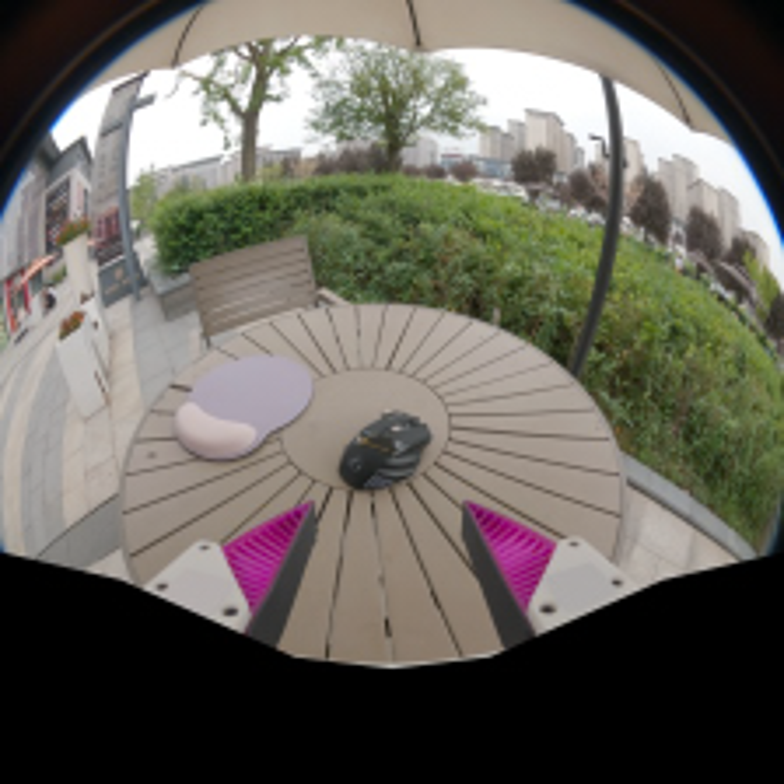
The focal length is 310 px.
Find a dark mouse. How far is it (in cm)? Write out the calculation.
Pixel: (386, 453)
Opposite edges: (356, 438), (415, 467)
Span in pixels = sqrt((415 - 356)**2 + (467 - 438)**2) = 66 px
Physical span ~ 8.0 cm
Depth = focal length * physical span / span in pixels = 310 * 8.0 / 66 = 37.6 cm
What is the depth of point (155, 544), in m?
0.251
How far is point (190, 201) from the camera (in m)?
2.182
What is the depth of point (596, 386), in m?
1.331
